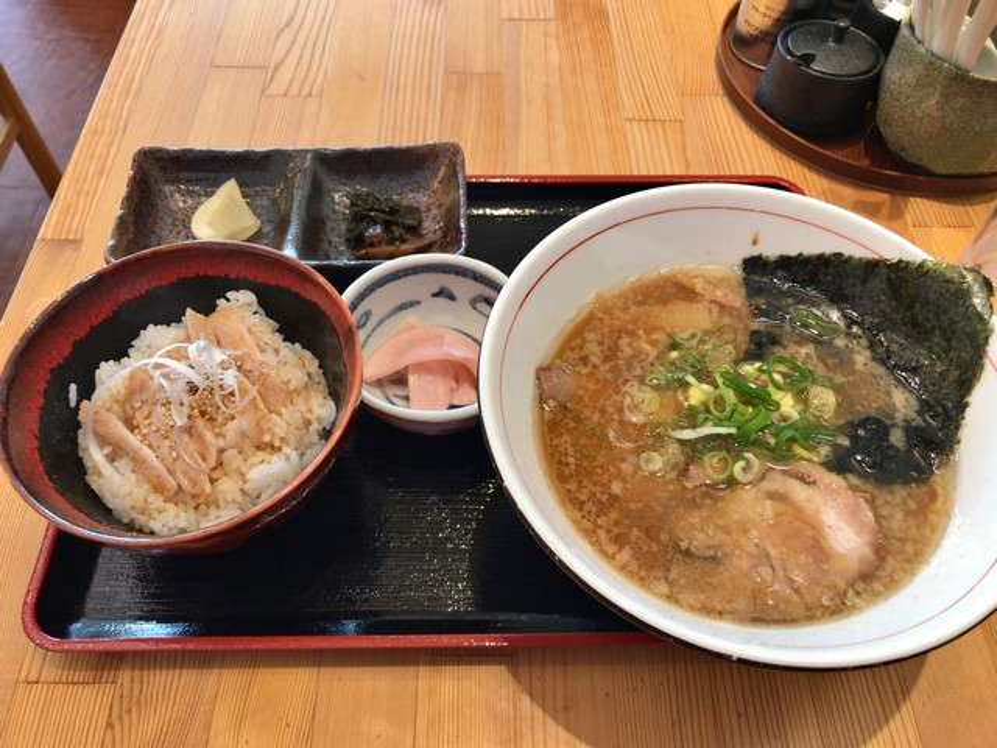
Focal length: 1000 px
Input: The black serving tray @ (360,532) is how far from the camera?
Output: 544 mm
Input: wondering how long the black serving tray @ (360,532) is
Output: 460 mm
